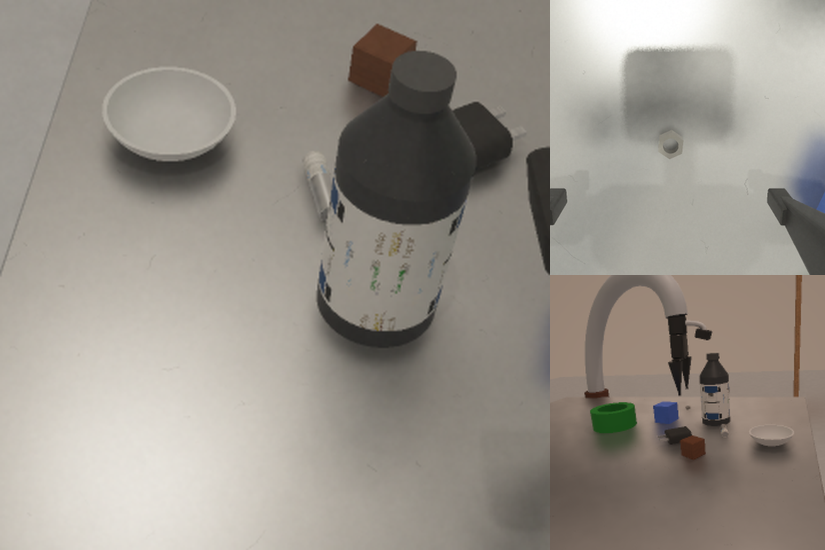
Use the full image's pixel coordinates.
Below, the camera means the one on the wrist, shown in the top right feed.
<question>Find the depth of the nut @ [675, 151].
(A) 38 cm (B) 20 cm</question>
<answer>(B) 20 cm</answer>
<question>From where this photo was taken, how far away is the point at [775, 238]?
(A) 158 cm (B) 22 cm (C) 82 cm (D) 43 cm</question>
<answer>(B) 22 cm</answer>
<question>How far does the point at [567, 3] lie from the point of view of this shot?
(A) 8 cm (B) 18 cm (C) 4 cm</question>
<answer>(B) 18 cm</answer>
